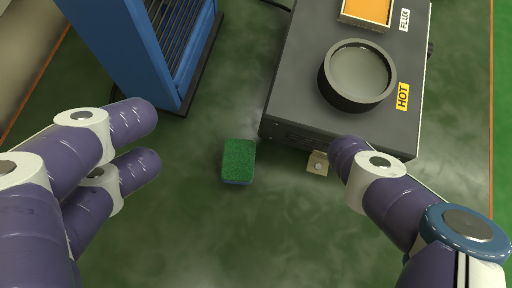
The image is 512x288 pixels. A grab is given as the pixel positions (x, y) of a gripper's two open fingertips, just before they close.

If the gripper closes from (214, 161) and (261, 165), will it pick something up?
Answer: Yes

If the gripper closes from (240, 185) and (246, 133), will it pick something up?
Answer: No

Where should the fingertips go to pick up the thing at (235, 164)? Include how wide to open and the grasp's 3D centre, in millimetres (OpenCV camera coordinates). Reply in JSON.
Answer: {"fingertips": [[214, 161], [261, 165]], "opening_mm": 67, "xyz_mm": [-26, 28, 417]}

